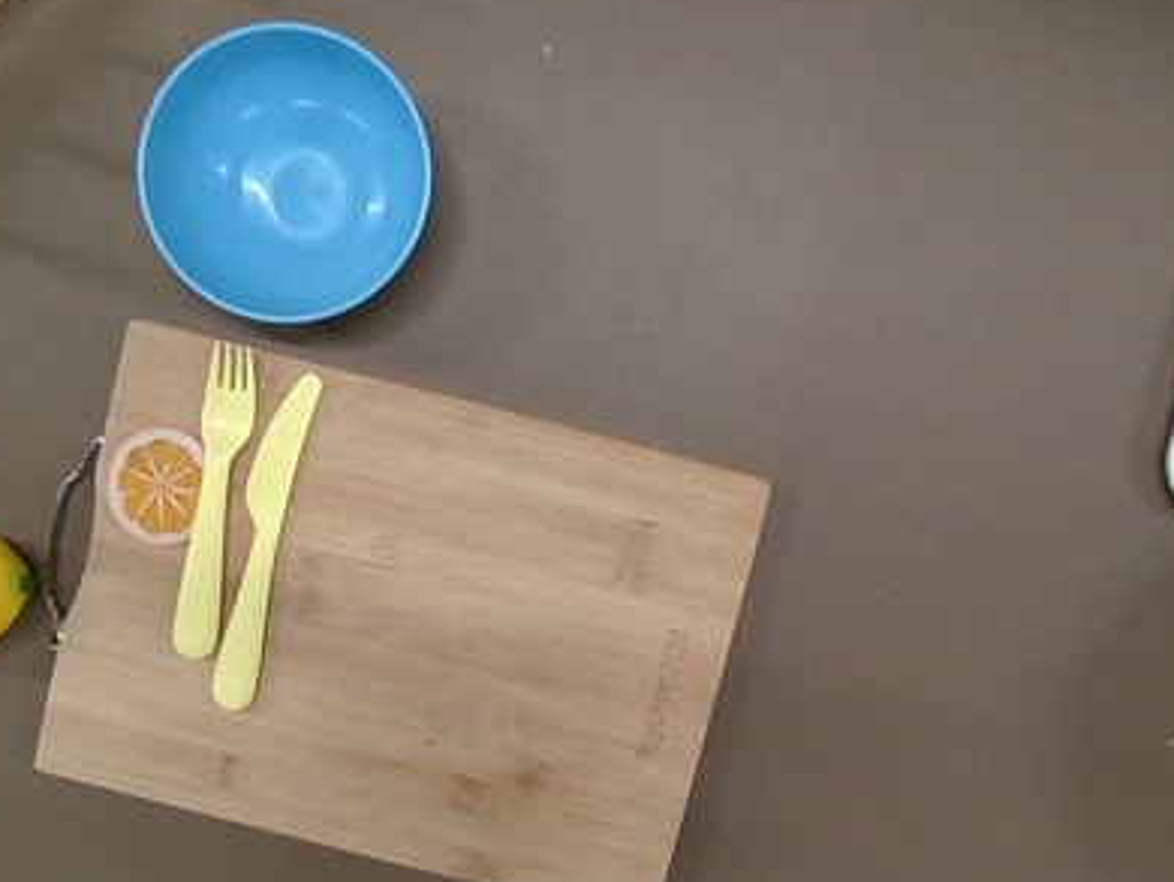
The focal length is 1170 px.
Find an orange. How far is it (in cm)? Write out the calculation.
Pixel: (155, 471)
Endpoints: (146, 539), (160, 429)
Size in the image = √((160 - 146)² + (539 - 429)²) = 111 px
Actual size ≈ 5.6 cm
Distance = focal length · actual size / size in the image = 1170 · 5.6 / 111 = 59.0 cm
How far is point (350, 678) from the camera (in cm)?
59.2
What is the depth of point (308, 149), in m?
0.57
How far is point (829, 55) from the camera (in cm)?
57.7
